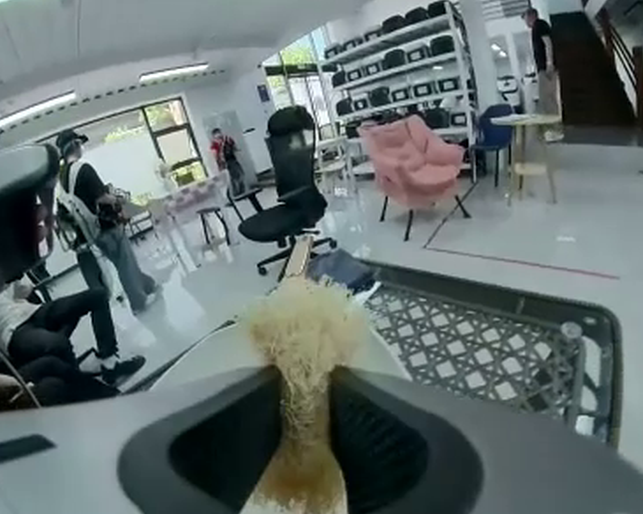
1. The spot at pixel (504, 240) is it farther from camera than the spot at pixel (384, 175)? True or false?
false
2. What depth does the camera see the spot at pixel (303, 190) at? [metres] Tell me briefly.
The range from the camera to the spot at pixel (303, 190) is 1.58 metres.
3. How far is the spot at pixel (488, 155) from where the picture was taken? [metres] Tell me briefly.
The camera is separated from the spot at pixel (488, 155) by 2.79 metres.
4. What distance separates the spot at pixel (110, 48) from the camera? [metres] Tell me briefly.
The distance between the lens and the spot at pixel (110, 48) is 2.24 metres.
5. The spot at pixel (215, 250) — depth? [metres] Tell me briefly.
The z-distance from the camera to the spot at pixel (215, 250) is 2.94 metres.
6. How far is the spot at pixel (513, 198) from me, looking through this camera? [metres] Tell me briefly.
Looking through the camera, the spot at pixel (513, 198) is about 2.19 metres away.
